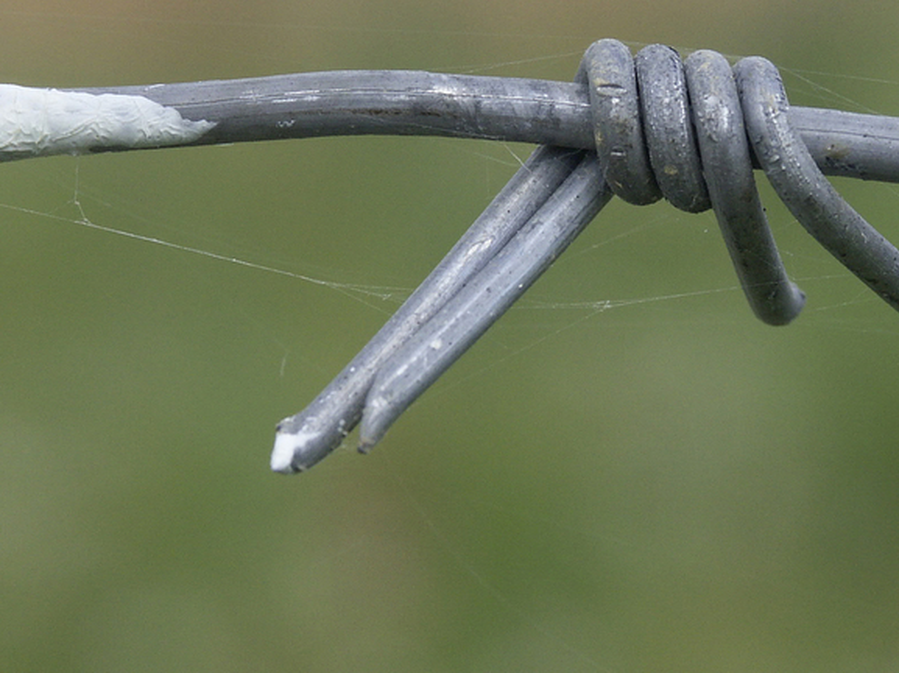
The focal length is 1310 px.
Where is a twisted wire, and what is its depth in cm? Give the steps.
Position in the image: (633, 164)
Edges: (284, 419), (820, 176)
Span in the image = √((820 − 284)² + (419 − 176)²) = 589 px
Actual span ≈ 2.4 cm
Depth = focal length × actual span / span in the image = 1310 × 2.4 / 589 = 5.3 cm
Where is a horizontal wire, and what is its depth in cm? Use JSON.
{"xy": [569, 125], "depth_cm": 5.5}
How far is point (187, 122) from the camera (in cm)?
5.4
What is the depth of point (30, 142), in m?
0.054
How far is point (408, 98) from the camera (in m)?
0.054
